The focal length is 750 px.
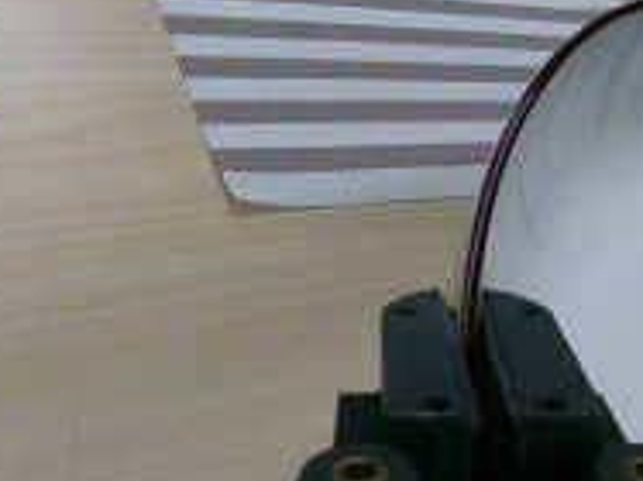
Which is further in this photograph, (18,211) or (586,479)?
(18,211)

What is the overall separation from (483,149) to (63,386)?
0.551 feet

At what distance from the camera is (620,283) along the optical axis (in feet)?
0.541

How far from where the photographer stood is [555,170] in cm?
16.2

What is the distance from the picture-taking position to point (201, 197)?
0.223 m

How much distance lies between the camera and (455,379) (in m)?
0.083

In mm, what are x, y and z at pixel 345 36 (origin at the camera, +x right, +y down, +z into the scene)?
(10, -79, 297)

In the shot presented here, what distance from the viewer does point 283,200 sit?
0.229m

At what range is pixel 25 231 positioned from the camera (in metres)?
0.200

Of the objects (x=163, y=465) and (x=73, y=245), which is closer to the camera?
(x=163, y=465)

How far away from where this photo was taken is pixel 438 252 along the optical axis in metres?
0.233

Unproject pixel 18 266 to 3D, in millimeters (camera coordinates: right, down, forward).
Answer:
(-74, 7, 192)

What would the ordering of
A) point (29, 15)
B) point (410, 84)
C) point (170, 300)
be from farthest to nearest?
point (410, 84) → point (29, 15) → point (170, 300)

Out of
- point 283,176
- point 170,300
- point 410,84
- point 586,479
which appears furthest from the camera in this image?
point 410,84

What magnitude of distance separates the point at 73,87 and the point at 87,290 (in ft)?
0.252

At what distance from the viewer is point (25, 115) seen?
22.7 centimetres

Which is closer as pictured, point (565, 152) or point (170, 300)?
point (565, 152)

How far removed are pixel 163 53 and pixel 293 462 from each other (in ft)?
0.495

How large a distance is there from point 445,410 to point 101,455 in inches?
4.35

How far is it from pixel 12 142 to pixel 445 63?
166 millimetres

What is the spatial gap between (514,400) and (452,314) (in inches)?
1.22

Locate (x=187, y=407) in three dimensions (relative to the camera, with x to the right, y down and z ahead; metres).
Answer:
(-0.031, 0.040, 0.178)

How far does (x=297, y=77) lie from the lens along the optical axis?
0.891 ft
